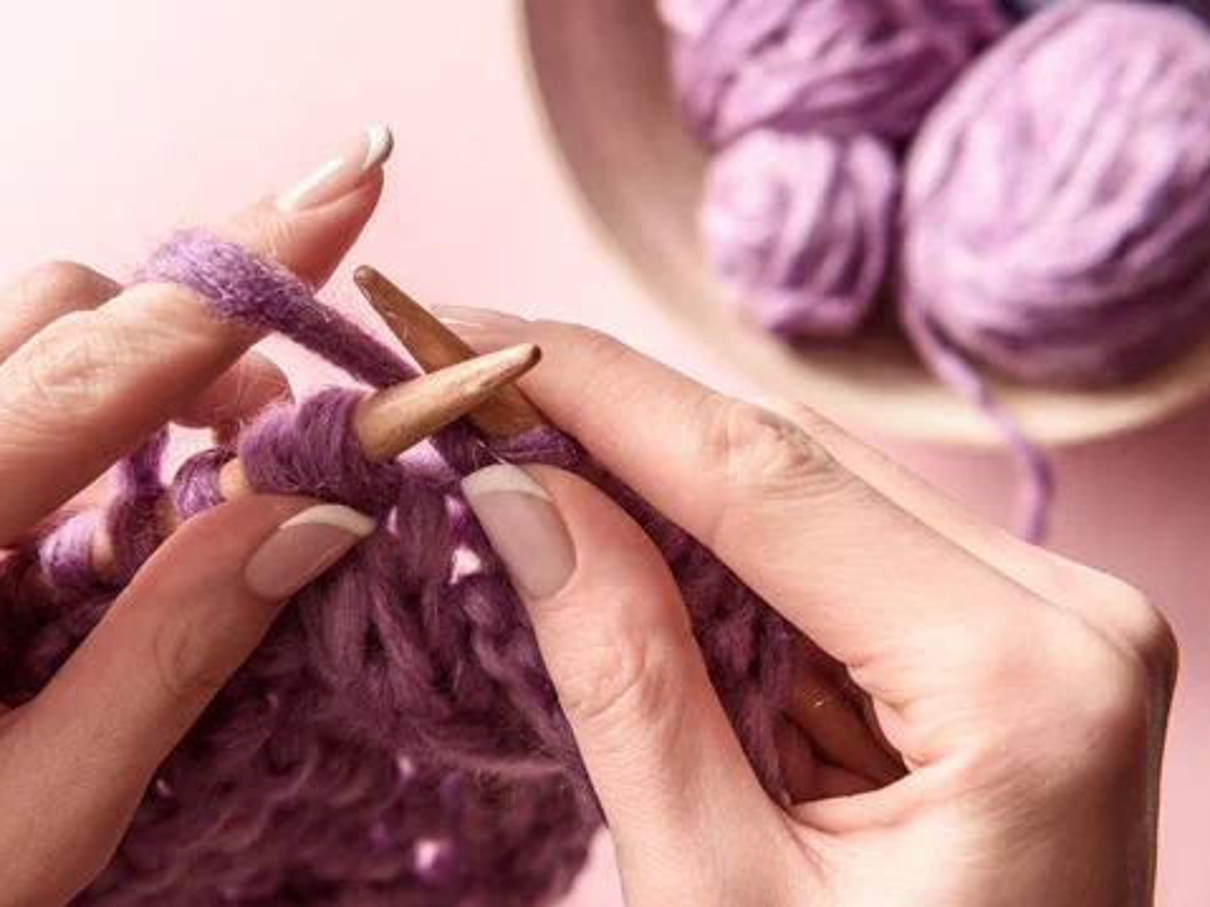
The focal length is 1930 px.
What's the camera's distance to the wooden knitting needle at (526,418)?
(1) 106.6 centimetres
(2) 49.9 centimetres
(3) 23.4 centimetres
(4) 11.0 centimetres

3

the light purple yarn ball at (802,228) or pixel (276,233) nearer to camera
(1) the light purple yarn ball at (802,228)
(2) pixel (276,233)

2

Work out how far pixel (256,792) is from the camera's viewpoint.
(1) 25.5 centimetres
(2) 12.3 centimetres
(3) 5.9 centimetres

1

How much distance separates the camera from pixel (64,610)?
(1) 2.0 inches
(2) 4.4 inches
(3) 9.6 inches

3

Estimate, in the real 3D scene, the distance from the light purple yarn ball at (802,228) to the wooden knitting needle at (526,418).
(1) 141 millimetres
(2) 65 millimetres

1

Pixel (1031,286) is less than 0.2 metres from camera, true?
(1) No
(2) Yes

1

